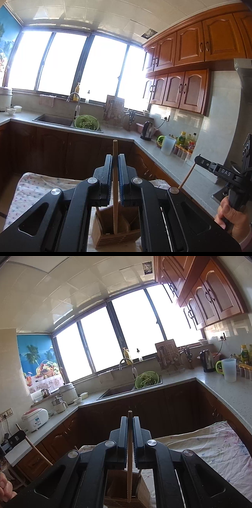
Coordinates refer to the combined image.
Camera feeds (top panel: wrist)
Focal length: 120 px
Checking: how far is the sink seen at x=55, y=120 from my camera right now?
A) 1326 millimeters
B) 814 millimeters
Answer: A
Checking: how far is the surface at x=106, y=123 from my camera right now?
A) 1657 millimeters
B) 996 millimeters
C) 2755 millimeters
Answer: A
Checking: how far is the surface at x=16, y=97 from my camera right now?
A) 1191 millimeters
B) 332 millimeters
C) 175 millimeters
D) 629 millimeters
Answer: A
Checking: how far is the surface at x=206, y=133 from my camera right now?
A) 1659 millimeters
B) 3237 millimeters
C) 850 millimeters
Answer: C
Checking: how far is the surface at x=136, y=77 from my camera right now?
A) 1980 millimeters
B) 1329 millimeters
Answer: A
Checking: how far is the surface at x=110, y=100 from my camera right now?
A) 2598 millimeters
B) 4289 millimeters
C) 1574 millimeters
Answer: C
